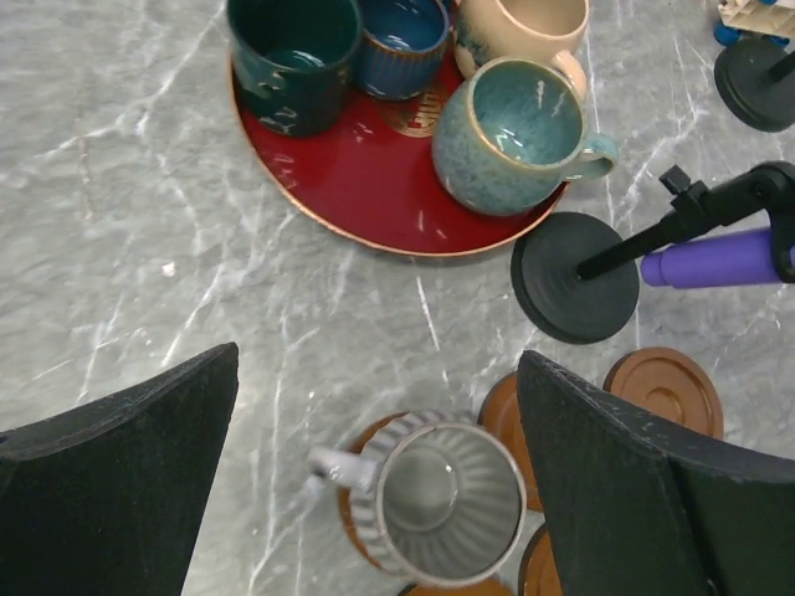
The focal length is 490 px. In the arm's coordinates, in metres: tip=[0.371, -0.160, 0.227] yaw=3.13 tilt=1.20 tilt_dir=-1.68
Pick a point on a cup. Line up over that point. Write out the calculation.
Cup: pixel (512, 137)
Spot straight below the gripper: (317, 412)
Gap right in the image: about 0.141 m
Gap up in the image: about 0.222 m
Image right, in the arm's axes = (cos(yaw), sin(yaw)) = (cos(3.13), sin(3.13)) = (-1.000, 0.012)
Image up, in the arm's axes = (-sin(yaw), cos(yaw)) = (-0.012, -1.000)
Move = gap right * image right + gap up * image up = 0.141 * (-1.000, 0.012) + 0.222 * (-0.012, -1.000) = (-0.144, -0.220) m
Goal = tip + move = (0.371, -0.160) + (-0.144, -0.220) = (0.227, -0.380) m
Distance to move = sqrt((-0.144)^2 + (-0.220)^2) = 0.263 m
Lined up already (within 0.02 m)? 0.263 >= 0.02, so no
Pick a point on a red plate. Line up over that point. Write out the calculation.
Red plate: pixel (363, 176)
Spot straight below the gripper: (317, 412)
Gap right in the image: about 0.025 m
Gap up in the image: about 0.185 m
Image right, in the arm's axes = (cos(yaw), sin(yaw)) = (cos(3.13), sin(3.13)) = (-1.000, 0.012)
Image up, in the arm's axes = (-sin(yaw), cos(yaw)) = (-0.012, -1.000)
Move = gap right * image right + gap up * image up = 0.025 * (-1.000, 0.012) + 0.185 * (-0.012, -1.000) = (-0.027, -0.185) m
Goal = tip + move = (0.371, -0.160) + (-0.027, -0.185) = (0.344, -0.345) m
Distance to move = sqrt((-0.027)^2 + (-0.185)^2) = 0.187 m
Lined up already (within 0.02 m)? 0.187 >= 0.02, so no
